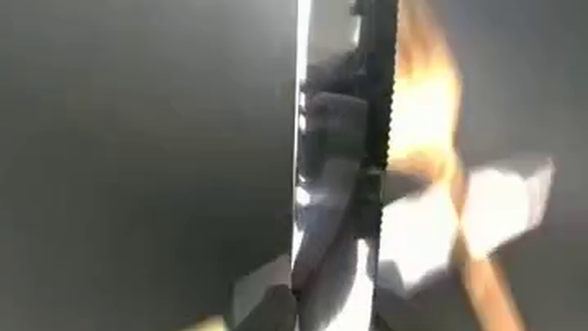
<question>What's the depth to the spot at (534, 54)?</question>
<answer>Looks like 0.161 meters.</answer>
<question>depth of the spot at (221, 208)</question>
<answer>About 0.164 meters.</answer>
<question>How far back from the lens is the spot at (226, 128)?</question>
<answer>Roughly 0.164 meters.</answer>
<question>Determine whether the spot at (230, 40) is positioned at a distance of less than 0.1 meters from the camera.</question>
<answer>no</answer>
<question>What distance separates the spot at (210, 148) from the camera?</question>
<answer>0.164 meters from the camera.</answer>
